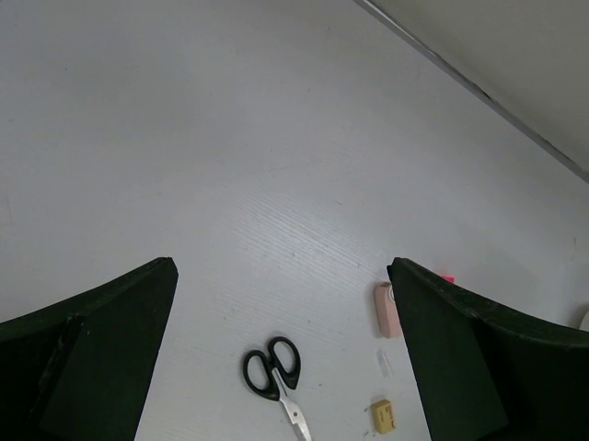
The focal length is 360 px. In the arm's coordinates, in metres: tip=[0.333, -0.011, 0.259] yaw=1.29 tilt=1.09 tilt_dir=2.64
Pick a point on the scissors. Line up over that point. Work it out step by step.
Scissors: pixel (279, 377)
Going straight down, the gripper lands at: (202, 276)
Offset right in the picture ~ 0.086 m
Offset up in the picture ~ -0.110 m
Picture right, in the arm's axes = (cos(yaw), sin(yaw)) = (cos(1.29), sin(1.29)) = (0.277, 0.961)
Picture up, in the arm's axes = (-sin(yaw), cos(yaw)) = (-0.961, 0.277)
Move = offset right * picture right + offset up * picture up = 0.086 * (0.277, 0.961) + (-0.110) * (-0.961, 0.277) = (0.130, 0.052) m
Goal = tip + move = (0.333, -0.011) + (0.130, 0.052) = (0.463, 0.041) m
Length of the move = sqrt(0.130**2 + 0.052**2) = 0.140 m
Already lined up (within 0.02 m)? 0.140 >= 0.02, so no
